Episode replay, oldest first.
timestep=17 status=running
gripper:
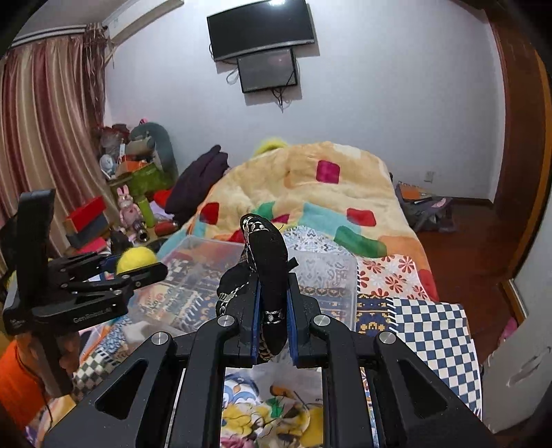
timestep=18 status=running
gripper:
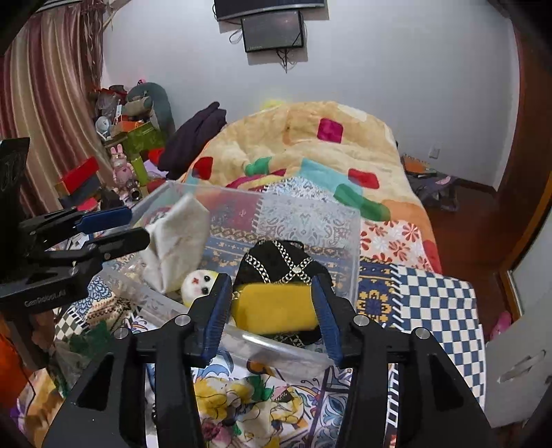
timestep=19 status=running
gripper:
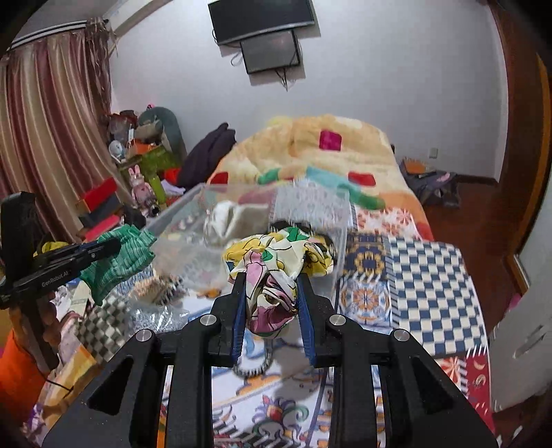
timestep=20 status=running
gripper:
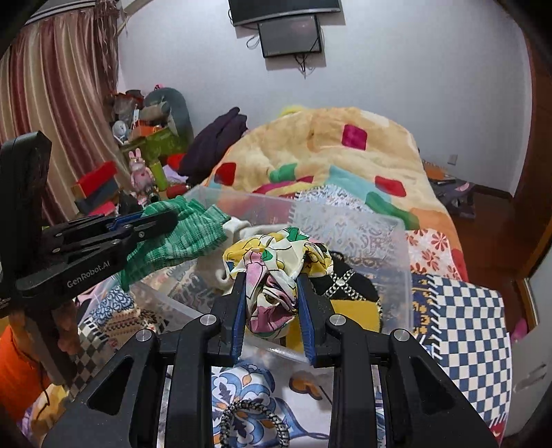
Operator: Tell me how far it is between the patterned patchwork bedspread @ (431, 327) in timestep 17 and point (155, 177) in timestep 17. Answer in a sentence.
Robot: The direct distance between the patterned patchwork bedspread @ (431, 327) in timestep 17 and point (155, 177) in timestep 17 works out to 187 centimetres.
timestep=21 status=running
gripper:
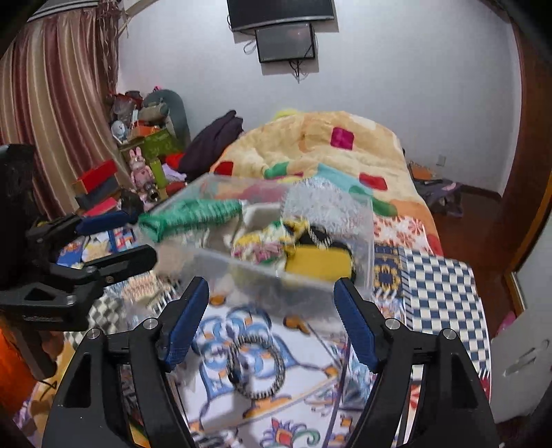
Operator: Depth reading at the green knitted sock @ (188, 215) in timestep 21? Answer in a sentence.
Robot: Measured from the camera, the green knitted sock @ (188, 215) in timestep 21 is 21 centimetres away.
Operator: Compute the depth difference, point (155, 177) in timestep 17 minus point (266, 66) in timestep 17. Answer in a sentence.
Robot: How much farther point (155, 177) in timestep 17 is than point (266, 66) in timestep 17 from the camera: 43 centimetres.
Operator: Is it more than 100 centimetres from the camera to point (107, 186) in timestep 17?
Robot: Yep.
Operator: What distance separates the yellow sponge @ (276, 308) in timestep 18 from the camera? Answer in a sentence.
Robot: Seen from the camera, the yellow sponge @ (276, 308) in timestep 18 lies at a depth of 14 centimetres.
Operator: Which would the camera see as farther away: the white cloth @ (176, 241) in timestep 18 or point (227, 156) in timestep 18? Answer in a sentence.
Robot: Between the white cloth @ (176, 241) in timestep 18 and point (227, 156) in timestep 18, the more distant from the lens is point (227, 156) in timestep 18.
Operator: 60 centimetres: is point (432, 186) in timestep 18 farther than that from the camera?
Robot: Yep.
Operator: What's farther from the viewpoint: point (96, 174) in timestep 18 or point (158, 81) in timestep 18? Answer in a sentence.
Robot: Between point (96, 174) in timestep 18 and point (158, 81) in timestep 18, the greater distance from the camera belongs to point (158, 81) in timestep 18.
